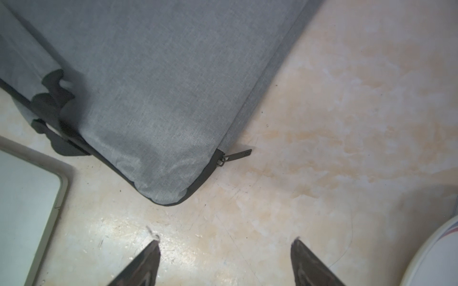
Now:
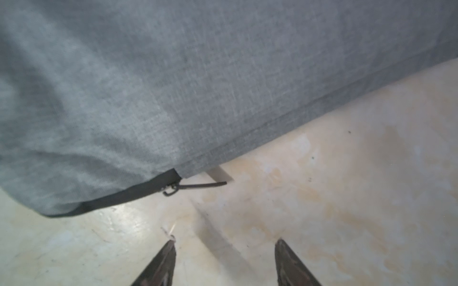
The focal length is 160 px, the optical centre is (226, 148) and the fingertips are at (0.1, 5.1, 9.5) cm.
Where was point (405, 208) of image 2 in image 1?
[338, 109]
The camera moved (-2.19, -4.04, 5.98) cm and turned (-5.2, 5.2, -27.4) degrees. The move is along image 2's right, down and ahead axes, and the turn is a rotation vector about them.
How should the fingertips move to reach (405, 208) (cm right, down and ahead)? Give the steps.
In image 1: (338, 109)
Lens distortion: small
Corrected for the turn = (338, 109) rotated by (5.2, -5.2, 27.4) degrees = (327, 147)
Parallax in x = 327 − 405 = -78 px
Pixels from centre = 327 − 226 = 101 px
Depth = (focal length × move right − pixels from centre × move ahead) / parallax = (160 × (-2.19) − 101 × 5.98) / (-78) = (-350.4 − 603.98) / (-78) = -954.38 / (-78) = 12.2 cm
Right of the camera ≈ 13.7 cm
Down from the camera ≈ 4.2 cm
From the fingertips = (right, down, depth) − fingertips = (13.7, 4.2, 12.2) − (0.1, 5.1, 9.5) = (13.6, -0.9, 2.7) cm
Would the fingertips close on that exact spot? no
